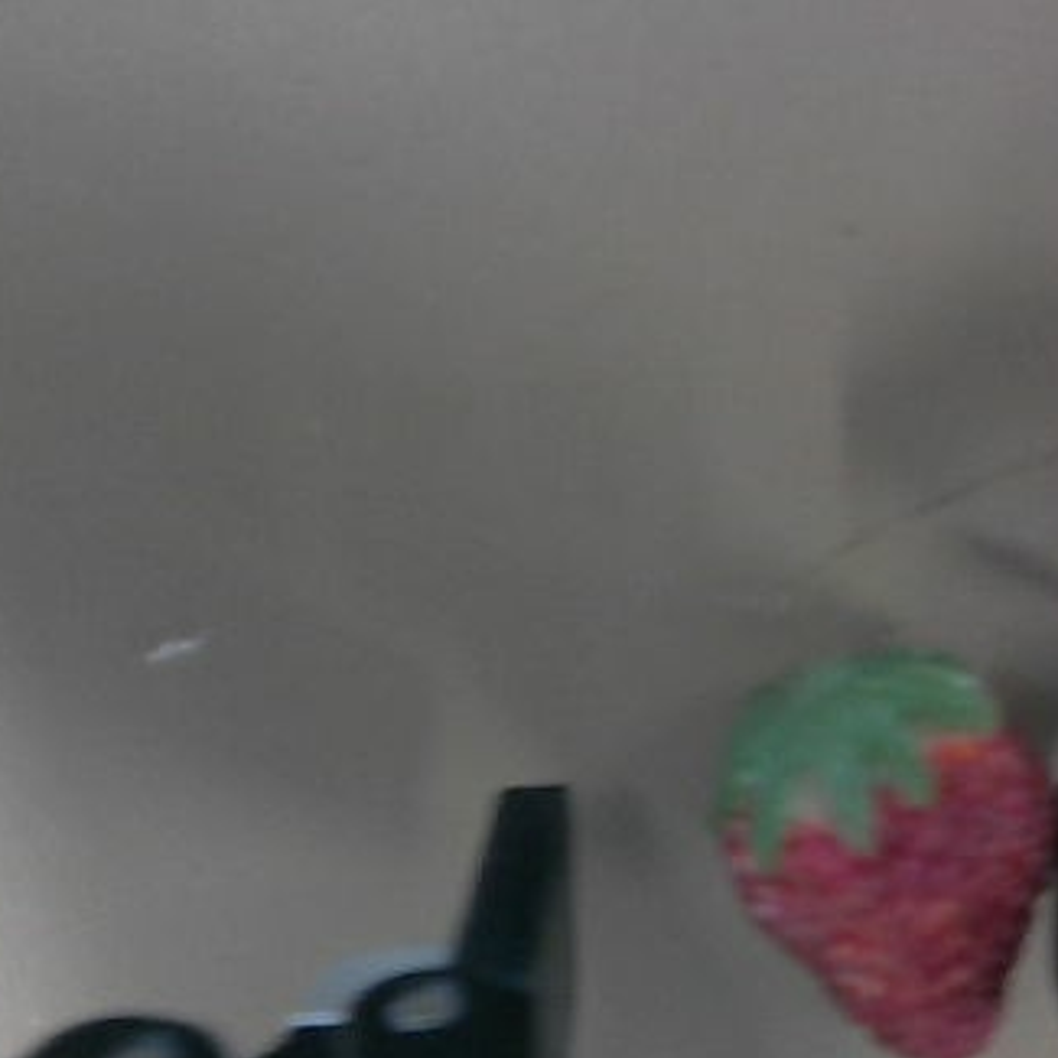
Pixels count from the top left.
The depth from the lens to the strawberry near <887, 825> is 5 inches.
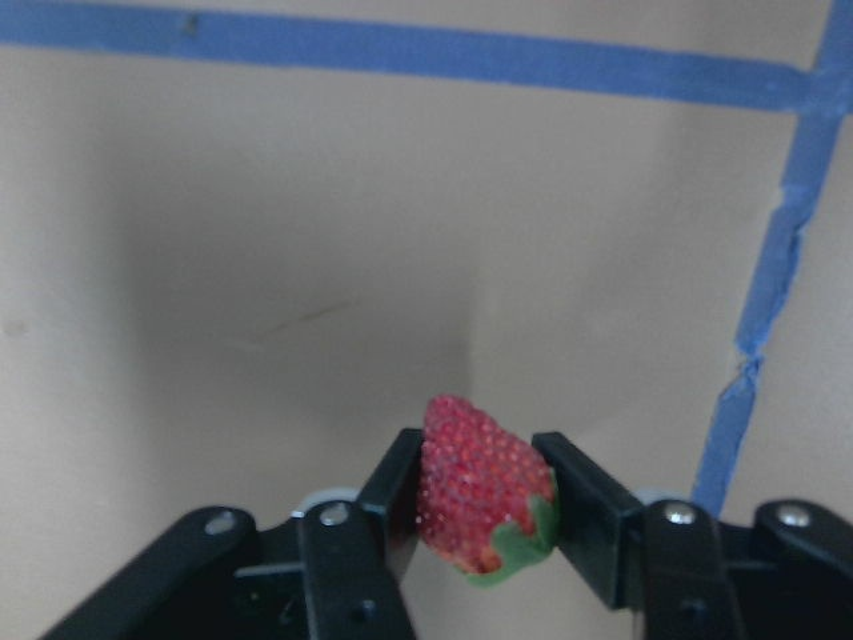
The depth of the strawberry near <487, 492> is 5 inches.
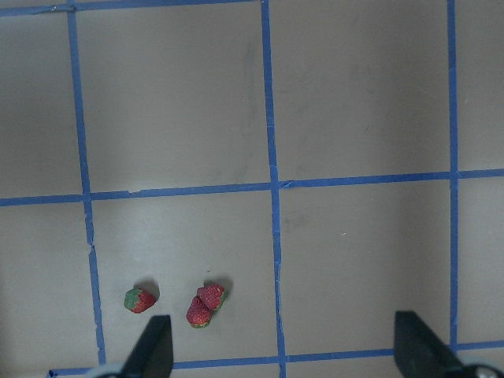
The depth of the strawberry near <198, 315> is 18 inches.
